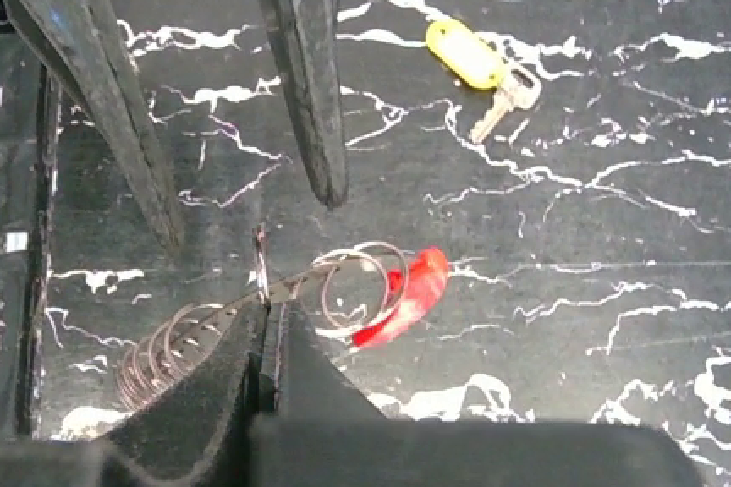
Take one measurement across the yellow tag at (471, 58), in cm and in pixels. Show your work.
Actual size ≈ 4.9 cm
Endpoints: (432, 24), (499, 83)
Size in pixels = sqrt((499 - 432)^2 + (83 - 24)^2) = 89 px
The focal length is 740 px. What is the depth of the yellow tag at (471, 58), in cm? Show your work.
Depth = focal length * actual size / size in pixels = 740 * 4.9 / 89 = 40.7 cm
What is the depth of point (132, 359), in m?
0.34
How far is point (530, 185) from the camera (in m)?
0.38
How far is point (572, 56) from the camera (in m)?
0.40
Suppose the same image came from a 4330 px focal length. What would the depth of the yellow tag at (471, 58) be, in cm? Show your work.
Depth = focal length * actual size / size in pixels = 4330 * 4.9 / 89 = 238.4 cm
